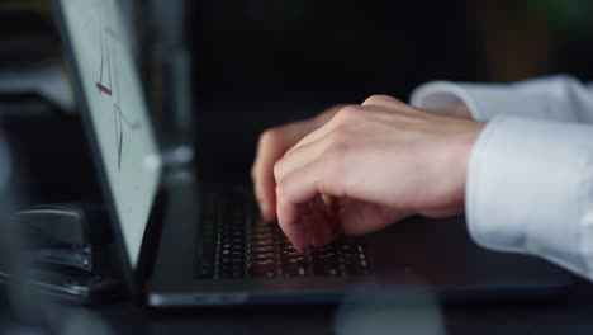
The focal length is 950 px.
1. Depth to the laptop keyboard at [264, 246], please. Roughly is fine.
67 centimeters.
